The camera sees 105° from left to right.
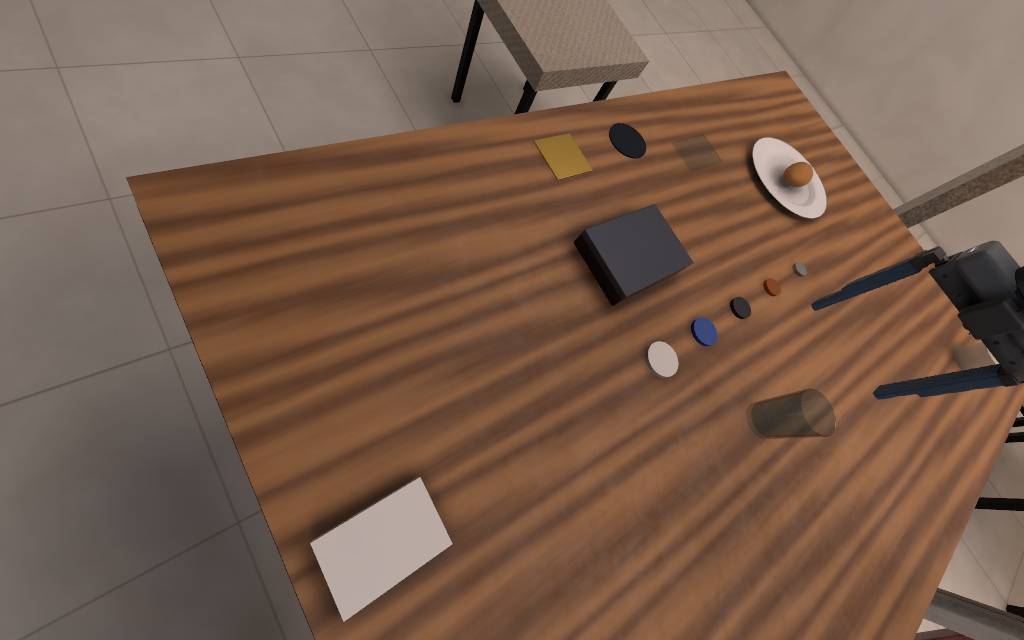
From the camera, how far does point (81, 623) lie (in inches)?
33.57

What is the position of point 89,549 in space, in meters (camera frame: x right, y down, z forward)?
(-0.953, 0.517, 0.895)

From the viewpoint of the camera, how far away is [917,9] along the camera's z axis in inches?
100.54

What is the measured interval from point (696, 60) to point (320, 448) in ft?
10.528

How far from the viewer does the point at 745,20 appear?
312.0 centimetres

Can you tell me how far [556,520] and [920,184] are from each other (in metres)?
3.884

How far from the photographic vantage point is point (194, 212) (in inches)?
19.31

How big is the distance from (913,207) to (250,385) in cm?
178.9

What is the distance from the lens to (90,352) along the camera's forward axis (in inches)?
40.08

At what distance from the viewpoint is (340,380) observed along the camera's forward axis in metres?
0.480

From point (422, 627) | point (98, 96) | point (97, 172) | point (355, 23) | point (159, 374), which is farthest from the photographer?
point (355, 23)

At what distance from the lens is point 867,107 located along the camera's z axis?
2.910 m

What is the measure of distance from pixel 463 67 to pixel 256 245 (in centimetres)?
144.2

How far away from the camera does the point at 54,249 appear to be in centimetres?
106.8

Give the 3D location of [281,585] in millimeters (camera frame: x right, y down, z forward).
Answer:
(-573, 660, 986)

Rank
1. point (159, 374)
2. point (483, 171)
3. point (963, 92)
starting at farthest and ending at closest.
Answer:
point (963, 92) → point (159, 374) → point (483, 171)

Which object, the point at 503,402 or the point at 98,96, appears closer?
the point at 503,402

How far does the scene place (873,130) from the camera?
9.611 ft

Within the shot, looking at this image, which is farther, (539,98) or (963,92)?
(963,92)

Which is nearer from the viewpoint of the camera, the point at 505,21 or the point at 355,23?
the point at 505,21

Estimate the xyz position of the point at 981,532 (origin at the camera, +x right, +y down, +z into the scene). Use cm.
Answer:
(231.0, 104.6, 195.4)

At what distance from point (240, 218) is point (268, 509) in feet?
1.157

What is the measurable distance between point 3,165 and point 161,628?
4.243 ft
